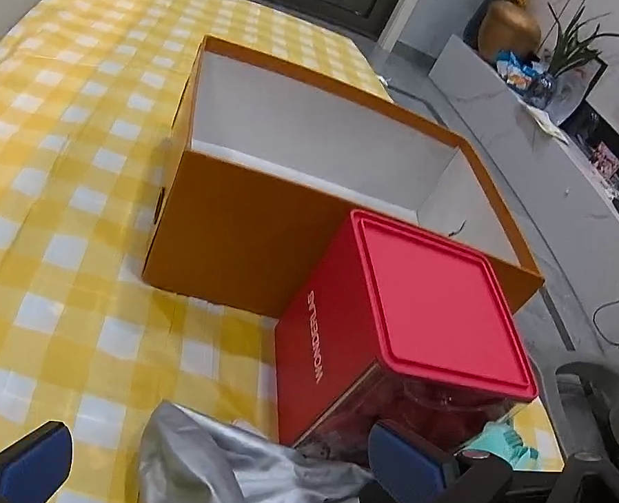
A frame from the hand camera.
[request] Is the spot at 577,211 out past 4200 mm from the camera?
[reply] no
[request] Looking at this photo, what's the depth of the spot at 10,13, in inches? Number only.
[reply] 23.8
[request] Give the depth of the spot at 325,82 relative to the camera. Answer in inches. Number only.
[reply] 19.1
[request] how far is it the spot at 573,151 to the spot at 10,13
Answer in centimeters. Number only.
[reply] 200.9
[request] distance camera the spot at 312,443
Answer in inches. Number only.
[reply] 11.4
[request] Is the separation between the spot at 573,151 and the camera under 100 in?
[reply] yes
